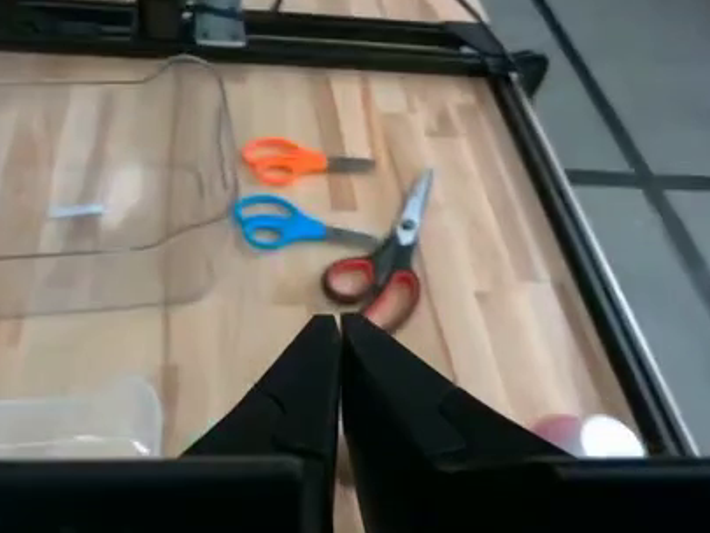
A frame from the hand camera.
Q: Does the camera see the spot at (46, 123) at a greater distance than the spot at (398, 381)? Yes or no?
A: Yes.
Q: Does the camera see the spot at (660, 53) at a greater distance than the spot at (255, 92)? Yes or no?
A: Yes.
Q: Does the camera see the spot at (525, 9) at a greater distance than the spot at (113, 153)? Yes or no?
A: Yes.
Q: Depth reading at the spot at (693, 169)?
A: Looking through the camera, the spot at (693, 169) is about 2121 mm away.
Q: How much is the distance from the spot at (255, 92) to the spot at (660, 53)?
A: As the crow flies, the spot at (255, 92) to the spot at (660, 53) is 2534 mm.
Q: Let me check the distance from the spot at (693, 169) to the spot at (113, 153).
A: The distance from the spot at (693, 169) to the spot at (113, 153) is 2162 mm.
